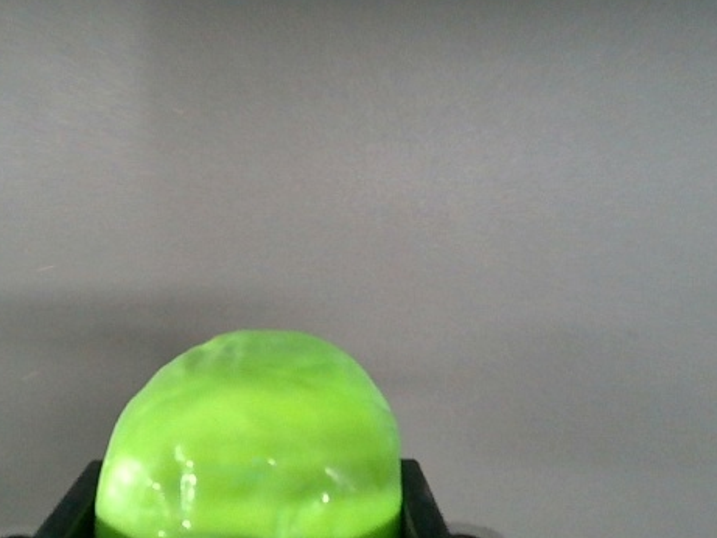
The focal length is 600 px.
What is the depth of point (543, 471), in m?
0.333
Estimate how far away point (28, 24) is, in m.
0.304
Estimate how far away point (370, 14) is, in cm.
29.9
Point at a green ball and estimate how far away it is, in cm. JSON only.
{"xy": [251, 484], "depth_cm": 11.3}
